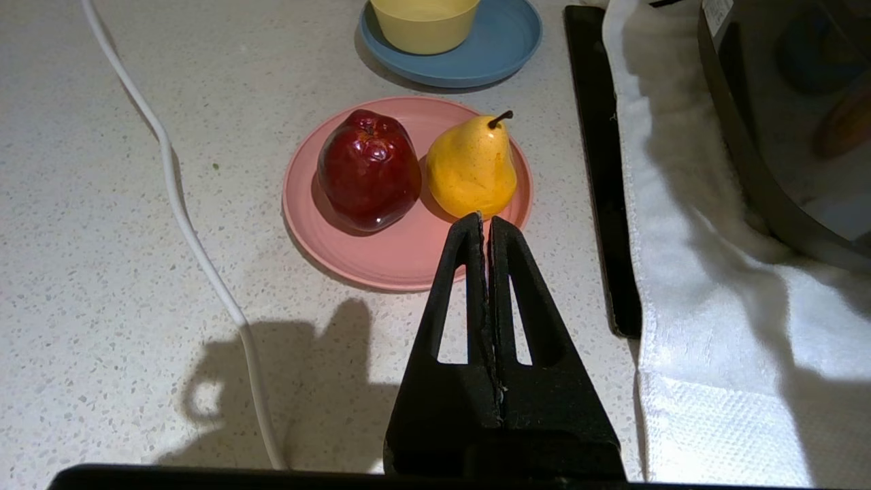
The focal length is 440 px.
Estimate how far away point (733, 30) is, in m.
0.359
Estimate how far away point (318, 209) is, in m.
0.345
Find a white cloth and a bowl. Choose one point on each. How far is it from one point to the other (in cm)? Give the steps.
White cloth: pixel (754, 359), depth ≈ 30.4 cm
Bowl: pixel (424, 24), depth ≈ 43.8 cm
Difference in the image plane ≈ 38.0 cm
Depth difference = 43.8 - 30.4 = 13.4 cm
Straight-line distance = sqrt(difference in the image plane^2 + depth difference^2) = sqrt(38.0^2 + 13.4^2) = 40.3 cm
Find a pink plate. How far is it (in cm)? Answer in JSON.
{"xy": [388, 259], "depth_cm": 33.2}
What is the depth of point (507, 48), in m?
0.489
